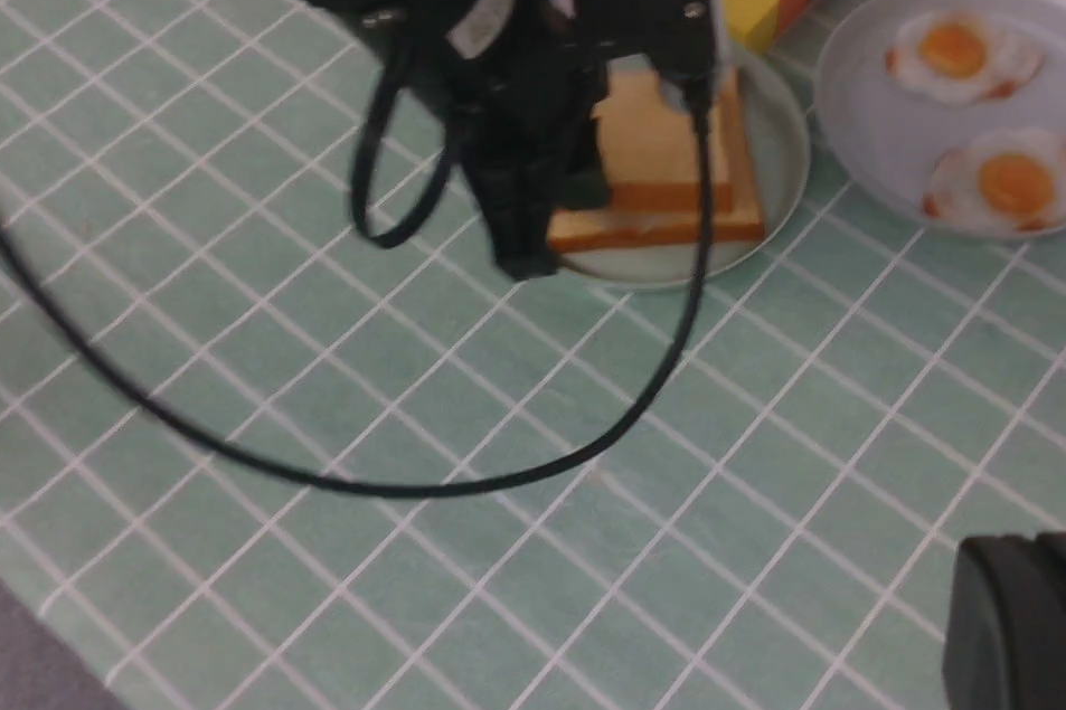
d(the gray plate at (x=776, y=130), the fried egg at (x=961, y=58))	13 cm
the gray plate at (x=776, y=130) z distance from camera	59 cm
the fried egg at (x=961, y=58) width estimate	8 cm
